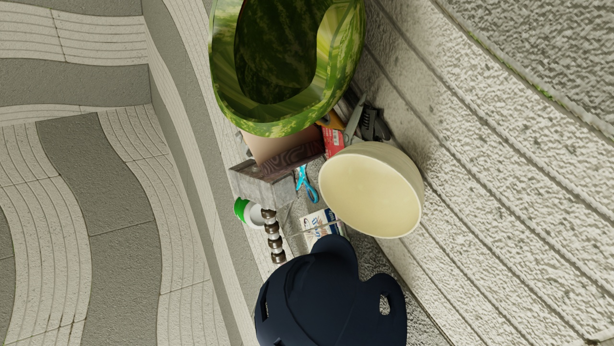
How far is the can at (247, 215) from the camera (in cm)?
127.2
